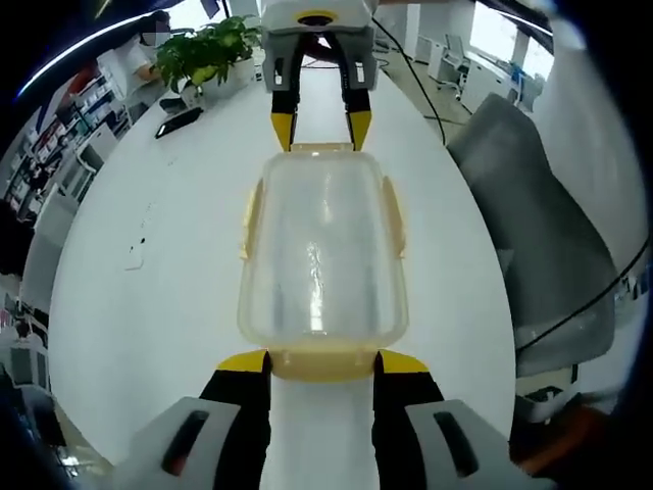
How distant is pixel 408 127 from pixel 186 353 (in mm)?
556

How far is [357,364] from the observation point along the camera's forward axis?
0.354ft

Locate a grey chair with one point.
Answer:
(541, 235)

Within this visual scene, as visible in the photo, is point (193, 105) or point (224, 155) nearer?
point (224, 155)

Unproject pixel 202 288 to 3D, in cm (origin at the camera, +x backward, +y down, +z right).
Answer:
(-24.8, 4.6, -15.7)

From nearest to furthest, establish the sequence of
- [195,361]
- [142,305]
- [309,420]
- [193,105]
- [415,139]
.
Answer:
[309,420] → [195,361] → [142,305] → [415,139] → [193,105]

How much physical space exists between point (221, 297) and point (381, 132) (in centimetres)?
39.7

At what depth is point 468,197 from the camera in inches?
11.45

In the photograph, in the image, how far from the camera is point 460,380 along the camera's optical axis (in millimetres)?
182

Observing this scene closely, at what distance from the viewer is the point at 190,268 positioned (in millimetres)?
261

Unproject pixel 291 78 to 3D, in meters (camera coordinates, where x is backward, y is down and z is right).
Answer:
(-0.142, -0.153, -0.028)

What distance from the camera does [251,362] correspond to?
0.09 m

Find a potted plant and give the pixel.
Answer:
(204, 51)

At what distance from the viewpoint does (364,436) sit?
16.6cm

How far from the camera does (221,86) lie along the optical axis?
474 millimetres

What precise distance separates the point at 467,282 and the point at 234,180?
38.4 cm

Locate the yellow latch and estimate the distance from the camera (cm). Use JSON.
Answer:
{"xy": [322, 359], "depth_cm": 11.1}

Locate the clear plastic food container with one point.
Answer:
[322,250]

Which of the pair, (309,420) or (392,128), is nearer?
(309,420)

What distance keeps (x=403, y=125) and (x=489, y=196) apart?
0.23 meters

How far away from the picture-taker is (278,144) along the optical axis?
36.0 cm

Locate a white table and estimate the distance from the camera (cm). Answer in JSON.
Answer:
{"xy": [144, 306], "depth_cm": 23.8}
